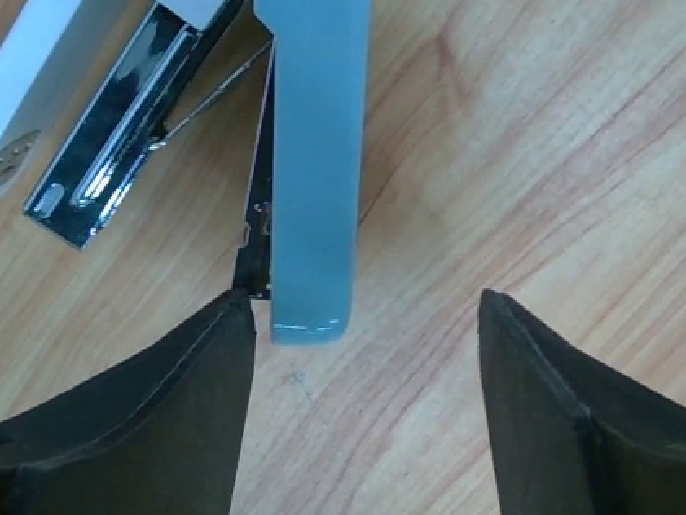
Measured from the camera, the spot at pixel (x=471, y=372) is 18.1 cm away.
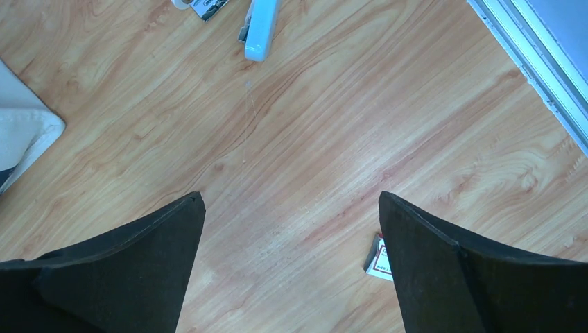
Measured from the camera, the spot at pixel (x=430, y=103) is 26.9 cm away.
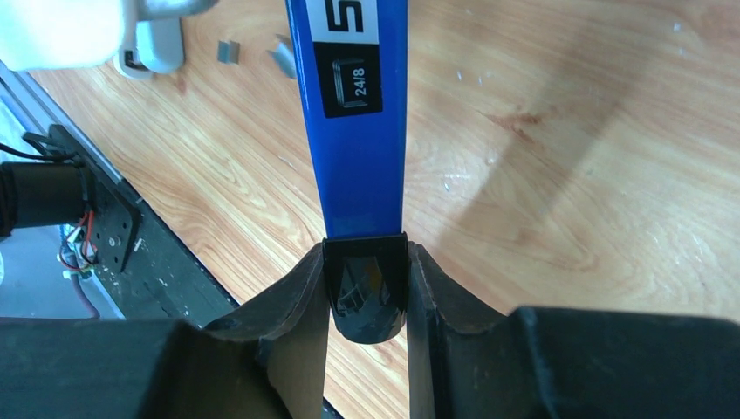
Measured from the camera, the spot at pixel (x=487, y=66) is 17.4 cm away.
